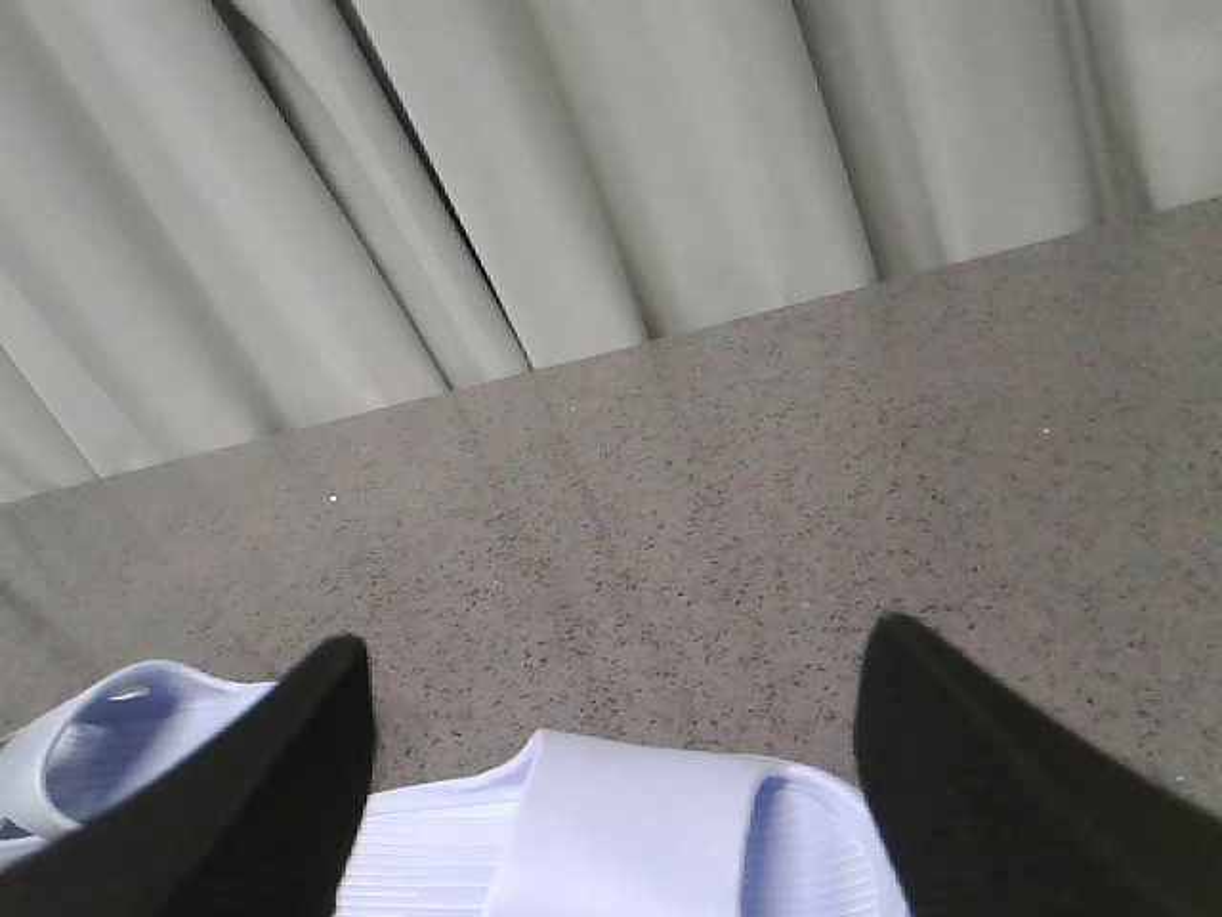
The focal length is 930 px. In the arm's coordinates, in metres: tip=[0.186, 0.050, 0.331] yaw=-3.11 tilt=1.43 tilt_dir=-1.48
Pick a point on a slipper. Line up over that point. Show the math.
Slipper: pixel (587, 826)
Where the gripper would land: below the picture
Gap right in the picture ≈ -0.071 m
Gap up in the picture ≈ 0.111 m
Picture right, in the arm's axes = (cos(yaw), sin(yaw)) = (cos(-3.11), sin(-3.11)) = (-1.000, -0.032)
Picture up, in the arm's axes = (-sin(yaw), cos(yaw)) = (0.032, -1.000)
Move = gap right · picture right + gap up · picture up = -0.071 · (-1.000, -0.032) + 0.111 · (0.032, -1.000) = (0.075, -0.109) m
New position = tip + move = (0.186, 0.050) + (0.075, -0.109) = (0.261, -0.059) m
Distance to move = √(0.075² + (-0.109)²) = 0.132 m
Lined up already (within 0.02 m)? 0.132 ≥ 0.02, so no
